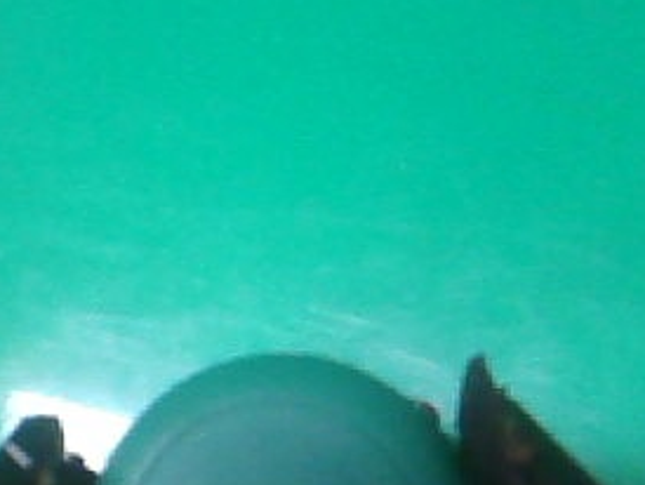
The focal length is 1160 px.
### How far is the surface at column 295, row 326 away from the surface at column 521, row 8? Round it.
~3 inches

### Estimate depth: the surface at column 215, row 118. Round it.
~8 inches

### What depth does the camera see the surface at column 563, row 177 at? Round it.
~8 inches

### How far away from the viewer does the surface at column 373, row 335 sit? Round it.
~8 inches

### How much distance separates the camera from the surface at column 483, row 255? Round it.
~8 inches

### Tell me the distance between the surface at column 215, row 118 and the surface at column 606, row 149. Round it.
~3 inches

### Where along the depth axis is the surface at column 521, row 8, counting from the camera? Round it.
~8 inches

